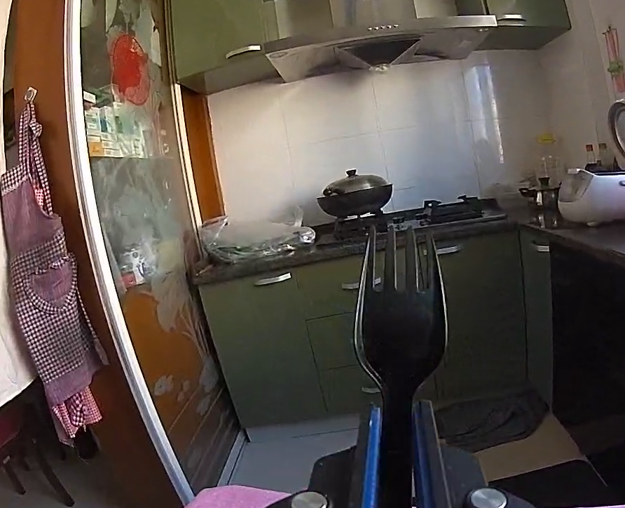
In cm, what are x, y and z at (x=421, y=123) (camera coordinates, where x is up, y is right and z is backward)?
(65.1, 50.8, -200.3)

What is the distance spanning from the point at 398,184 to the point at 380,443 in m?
2.034

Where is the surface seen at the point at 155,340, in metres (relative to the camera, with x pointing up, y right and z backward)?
(-0.265, -0.522, -1.337)

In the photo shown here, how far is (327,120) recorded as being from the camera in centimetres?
204.7

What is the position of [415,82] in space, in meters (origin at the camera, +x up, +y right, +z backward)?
(0.860, 0.474, -1.978)

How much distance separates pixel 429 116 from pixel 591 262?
1261 millimetres

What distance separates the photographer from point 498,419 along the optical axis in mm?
1520

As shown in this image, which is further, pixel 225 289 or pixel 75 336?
pixel 225 289

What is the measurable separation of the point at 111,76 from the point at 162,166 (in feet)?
1.437

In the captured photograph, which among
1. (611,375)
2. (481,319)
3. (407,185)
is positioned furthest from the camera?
(407,185)

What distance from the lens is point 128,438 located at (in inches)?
47.75

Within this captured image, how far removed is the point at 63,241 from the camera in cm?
110.0

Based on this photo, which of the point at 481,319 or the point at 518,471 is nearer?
the point at 518,471

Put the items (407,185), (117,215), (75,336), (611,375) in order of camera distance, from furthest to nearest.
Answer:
(407,185) > (117,215) > (75,336) > (611,375)

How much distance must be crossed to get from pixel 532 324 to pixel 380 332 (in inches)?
63.70

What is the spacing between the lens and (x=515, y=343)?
5.209 feet

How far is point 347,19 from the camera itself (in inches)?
66.51

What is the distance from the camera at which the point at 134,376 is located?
1137 millimetres

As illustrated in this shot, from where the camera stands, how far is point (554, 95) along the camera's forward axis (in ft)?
5.922

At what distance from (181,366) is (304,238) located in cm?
69.1

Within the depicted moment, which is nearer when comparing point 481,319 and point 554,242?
point 554,242

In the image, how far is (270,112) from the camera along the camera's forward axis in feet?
6.795

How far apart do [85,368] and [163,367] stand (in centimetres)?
27.9
